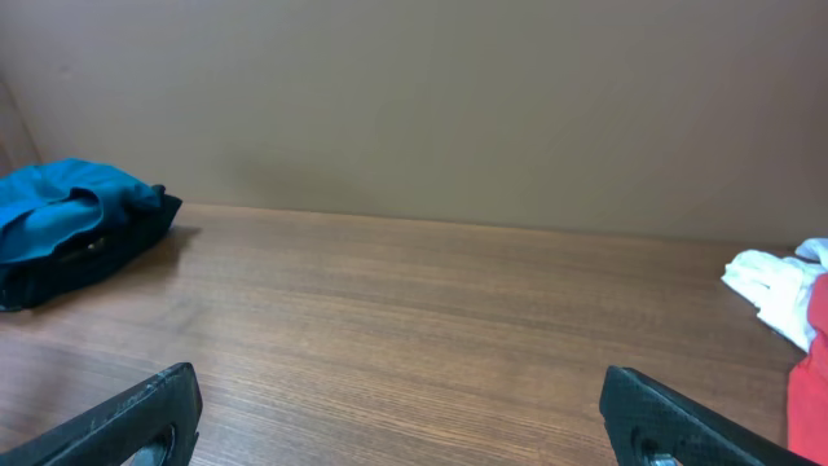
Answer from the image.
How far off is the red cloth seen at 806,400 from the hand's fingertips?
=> 38.1 cm
